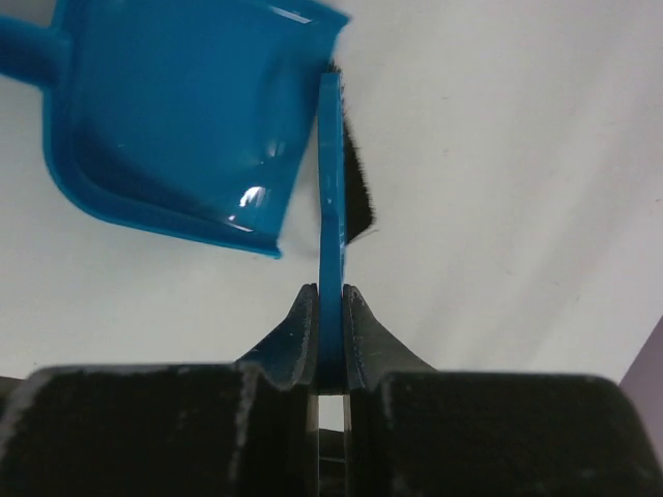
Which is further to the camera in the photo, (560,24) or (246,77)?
(560,24)

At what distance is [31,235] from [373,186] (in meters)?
0.176

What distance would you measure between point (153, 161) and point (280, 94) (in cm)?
7.0

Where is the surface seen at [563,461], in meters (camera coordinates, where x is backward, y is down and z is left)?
(-0.029, 0.016, -0.017)

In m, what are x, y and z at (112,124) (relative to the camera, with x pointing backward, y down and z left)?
(-0.178, -0.052, 0.097)

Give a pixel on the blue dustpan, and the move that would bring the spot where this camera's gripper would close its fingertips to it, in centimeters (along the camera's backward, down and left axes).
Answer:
(176, 114), offset (-3.8, -7.7, 7.1)

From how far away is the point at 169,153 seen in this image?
0.630 feet

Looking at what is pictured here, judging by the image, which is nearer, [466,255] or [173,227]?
[173,227]

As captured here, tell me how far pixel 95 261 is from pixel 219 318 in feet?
0.232

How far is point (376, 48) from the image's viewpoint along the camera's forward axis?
0.218 meters

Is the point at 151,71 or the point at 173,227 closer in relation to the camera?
the point at 151,71

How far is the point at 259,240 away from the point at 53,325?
11.1cm

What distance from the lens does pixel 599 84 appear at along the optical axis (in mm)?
289

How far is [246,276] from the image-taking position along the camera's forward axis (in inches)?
9.08

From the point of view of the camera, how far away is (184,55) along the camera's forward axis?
0.181 meters

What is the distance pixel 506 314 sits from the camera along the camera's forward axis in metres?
0.331

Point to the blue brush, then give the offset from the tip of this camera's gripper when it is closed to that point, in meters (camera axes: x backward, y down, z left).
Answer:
[330, 197], offset (-0.005, -0.034, -0.001)

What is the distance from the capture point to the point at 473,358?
334 mm

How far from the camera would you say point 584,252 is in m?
0.345
